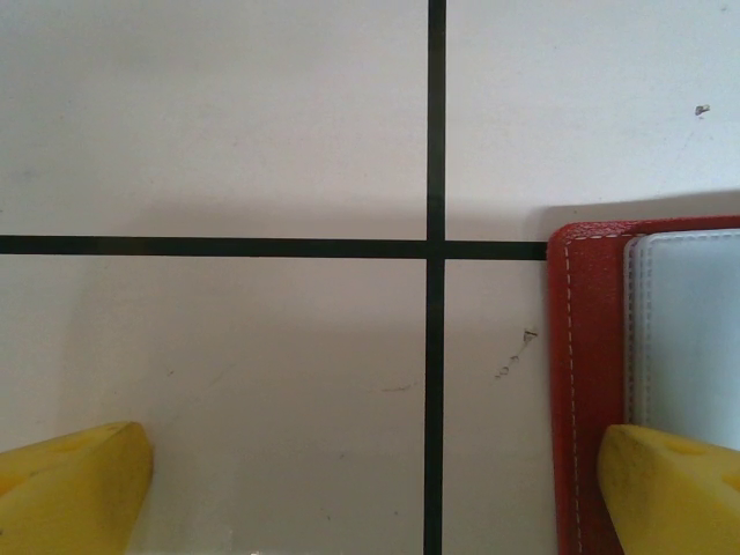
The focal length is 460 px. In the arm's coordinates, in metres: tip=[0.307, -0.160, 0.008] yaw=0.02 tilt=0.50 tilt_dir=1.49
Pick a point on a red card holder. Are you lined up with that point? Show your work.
Red card holder: pixel (584, 251)
Spot straight below the gripper: (374, 443)
Gap right in the picture ≈ 0.044 m
Gap up in the picture ≈ 0.039 m
Picture right, in the arm's axes = (cos(yaw), sin(yaw)) = (cos(0.02), sin(0.02)) = (1.000, 0.020)
Picture up, in the arm's axes = (-sin(yaw), cos(yaw)) = (-0.020, 1.000)
Move = gap right × picture right + gap up × picture up = 0.044 × (1.000, 0.020) + 0.039 × (-0.020, 1.000) = (0.043, 0.040) m
Target = tip + move = (0.307, -0.160) + (0.043, 0.040) = (0.350, -0.120) m
Length of the move = √(0.043² + 0.040²) = 0.059 m
Lined up (within 0.02 m)? 0.059 ≥ 0.02, so no
